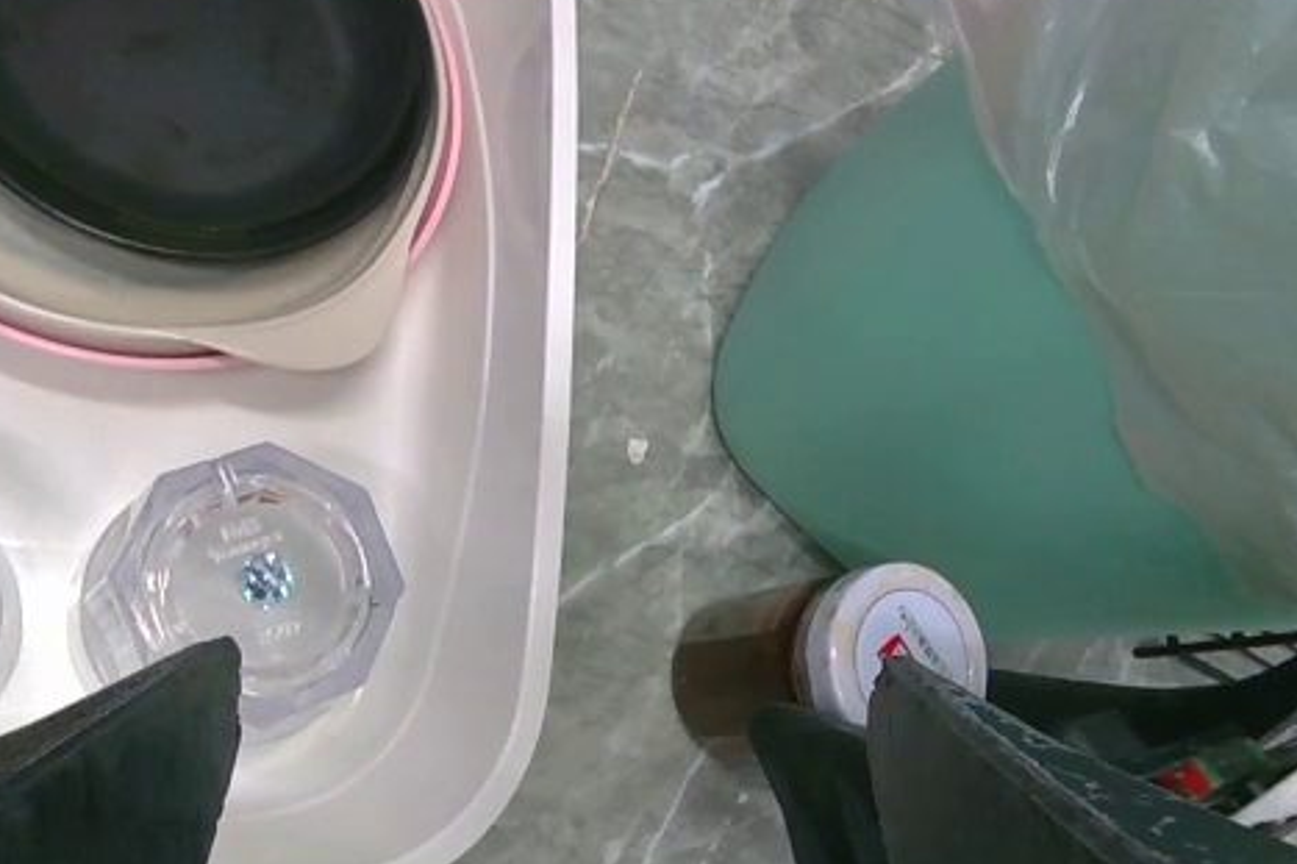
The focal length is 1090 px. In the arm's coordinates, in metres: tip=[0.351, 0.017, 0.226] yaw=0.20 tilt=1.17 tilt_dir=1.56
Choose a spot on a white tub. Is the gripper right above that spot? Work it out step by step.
White tub: pixel (348, 815)
Where the gripper would land: (282, 740)
Error right in the picture ≈ 0.016 m
Error up in the picture ≈ -0.021 m
Picture right, in the arm's axes = (cos(yaw), sin(yaw)) = (cos(0.20), sin(0.20)) = (0.980, 0.199)
Picture up, in the arm's axes = (-sin(yaw), cos(yaw)) = (-0.199, 0.980)
Move = error right · picture right + error up · picture up = 0.016 · (0.980, 0.199) + (-0.021) · (-0.199, 0.980) = (0.020, -0.017) m
Goal = tip + move = (0.351, 0.017) + (0.020, -0.017) = (0.371, 0.000) m
Length of the move = √(0.020² + (-0.017)²) = 0.026 m
Lined up (within 0.02 m)? 0.026 ≥ 0.02, so no
